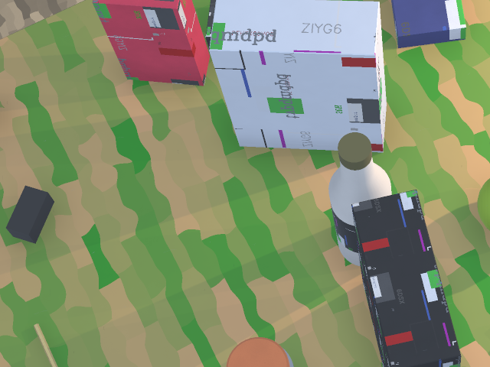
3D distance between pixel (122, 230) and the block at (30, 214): 0.3 feet.
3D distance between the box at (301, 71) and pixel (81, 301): 1.2 feet.
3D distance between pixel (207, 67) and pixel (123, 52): 0.3 feet.
